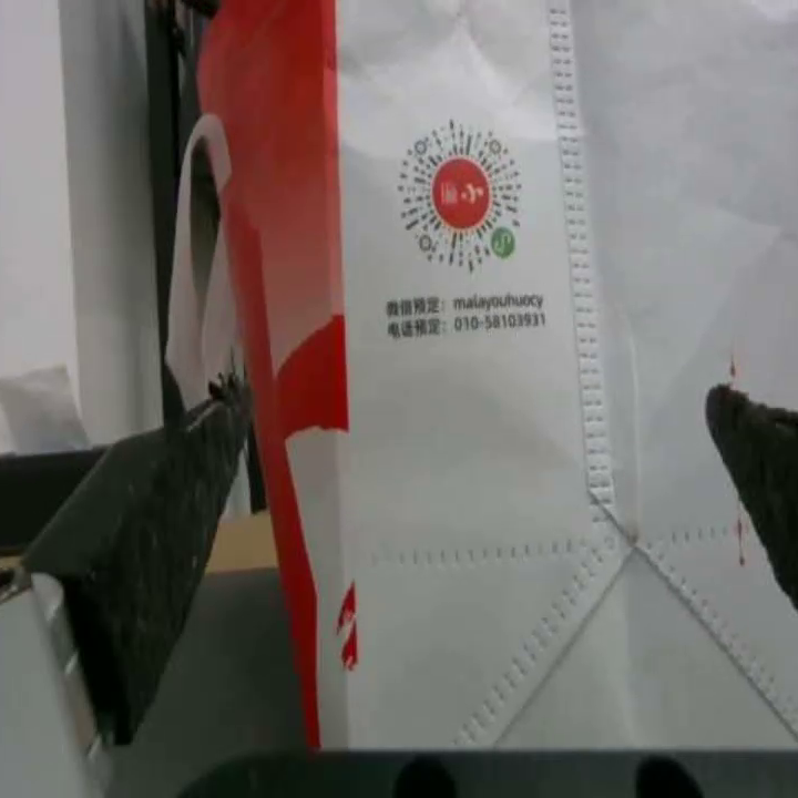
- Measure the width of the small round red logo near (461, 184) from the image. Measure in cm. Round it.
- Around 2 cm
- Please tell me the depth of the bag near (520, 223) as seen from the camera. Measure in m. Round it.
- Around 0.20 m
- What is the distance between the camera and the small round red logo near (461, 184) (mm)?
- Around 202 mm
